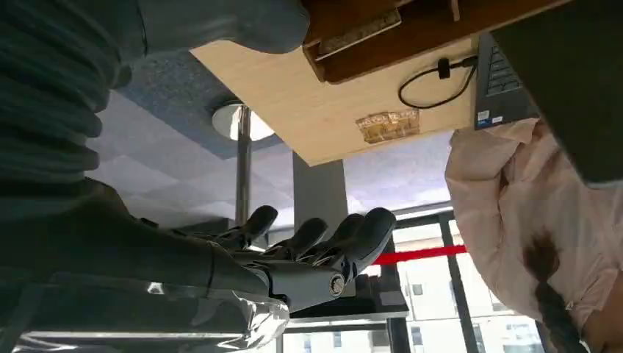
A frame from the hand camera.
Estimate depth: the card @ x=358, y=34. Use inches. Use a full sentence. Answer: The card @ x=358, y=34 is at a depth of 8 inches.
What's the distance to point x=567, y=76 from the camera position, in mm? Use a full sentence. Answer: Seen from the camera, point x=567, y=76 lies at a depth of 224 millimetres.
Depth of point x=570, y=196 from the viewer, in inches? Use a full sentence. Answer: Point x=570, y=196 appears at a camera distance of 27 inches.
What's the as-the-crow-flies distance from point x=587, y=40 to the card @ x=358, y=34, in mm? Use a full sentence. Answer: From point x=587, y=40 to the card @ x=358, y=34 it is 178 millimetres.
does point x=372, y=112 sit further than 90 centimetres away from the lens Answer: no
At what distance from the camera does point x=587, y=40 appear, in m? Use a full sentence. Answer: From the viewpoint of this photo, point x=587, y=40 is 0.23 metres away.
